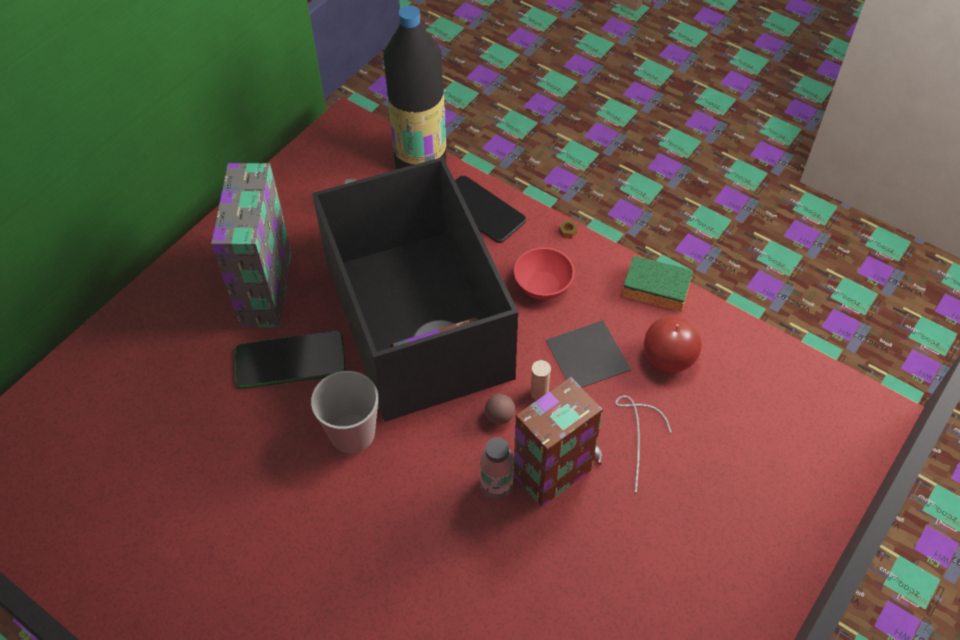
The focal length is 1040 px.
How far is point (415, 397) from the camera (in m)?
1.454
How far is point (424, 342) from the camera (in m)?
1.353
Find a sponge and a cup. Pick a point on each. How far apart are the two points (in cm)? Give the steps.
Sponge: pixel (657, 283), depth ≈ 157.4 cm
Cup: pixel (347, 408), depth ≈ 146.8 cm
Offset across the image ≈ 48.9 cm
Depth offset = 157.4 - 146.8 = 10.6 cm
Total distance = √(offset across the image² + depth offset²) = √(48.9² + 10.6²) = 50.0 cm
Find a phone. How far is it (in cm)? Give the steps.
Position in the image: (288, 359)
Edge pixels: (235, 367), (343, 352)
Span in the image = √((343 - 235)² + (367 - 352)²) = 109 px
True span ≈ 15.8 cm
Depth = focal length × true span / span in the image = 1040 × 15.8 / 109 = 150.8 cm
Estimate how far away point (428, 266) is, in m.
1.631
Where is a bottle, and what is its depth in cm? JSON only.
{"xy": [496, 469], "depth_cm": 134.4}
